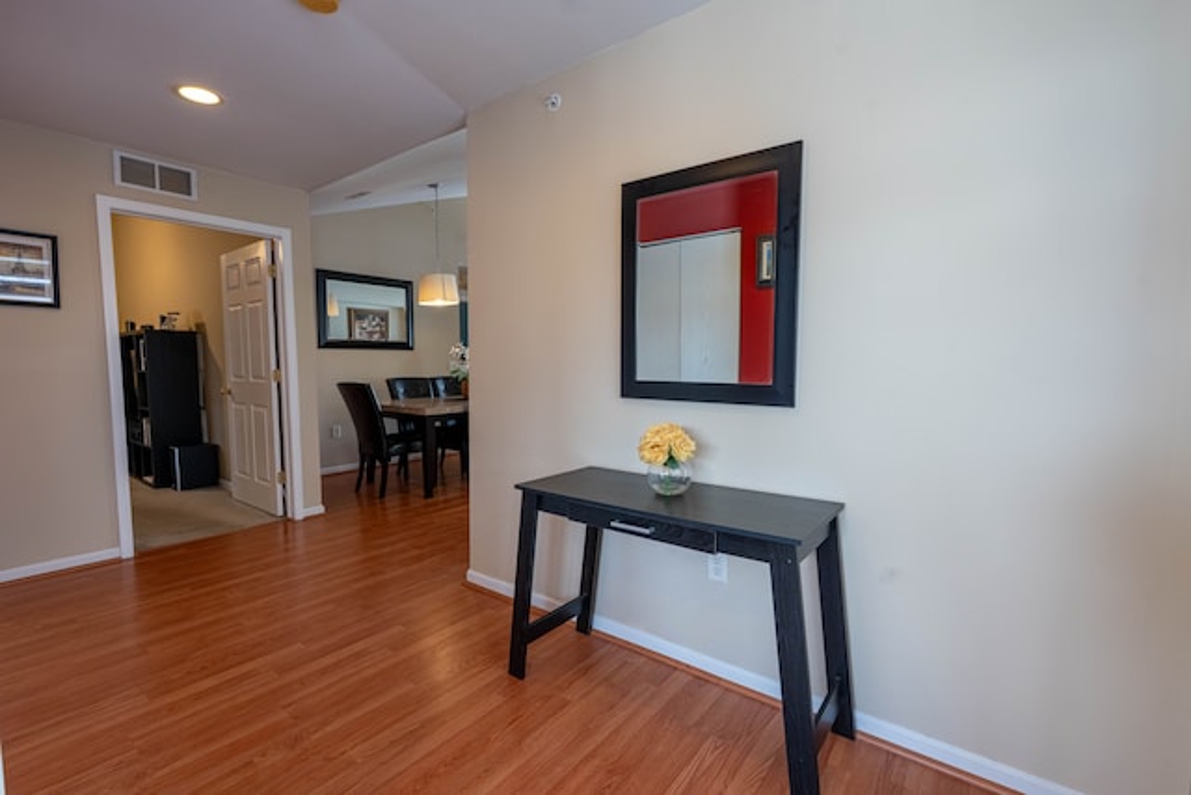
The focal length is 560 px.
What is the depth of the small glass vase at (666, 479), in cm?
186.5
